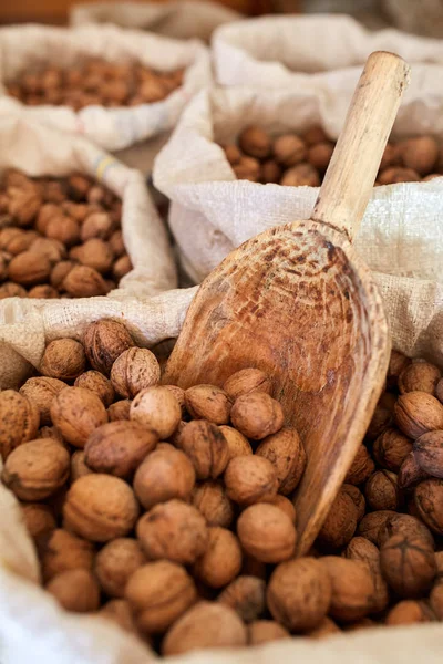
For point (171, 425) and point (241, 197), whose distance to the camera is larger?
Point (241, 197)
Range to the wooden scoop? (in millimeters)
495 mm
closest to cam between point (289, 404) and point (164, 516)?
Point (164, 516)
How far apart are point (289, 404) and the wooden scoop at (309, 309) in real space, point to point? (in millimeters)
52 mm
